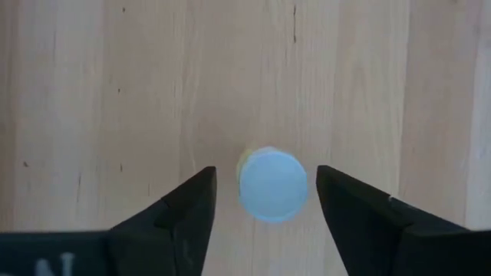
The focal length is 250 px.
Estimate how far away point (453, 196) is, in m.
0.16
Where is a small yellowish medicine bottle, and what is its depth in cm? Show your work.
Position in the image: (273, 184)
Opposite edges: (239, 184), (307, 184)
Apparent size = 307 - 239 = 68 px
Actual size: about 2.4 cm
Depth = focal length * actual size / apparent size = 250 * 2.4 / 68 = 8.8 cm
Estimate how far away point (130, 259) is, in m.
0.04
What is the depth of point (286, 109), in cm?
15.2
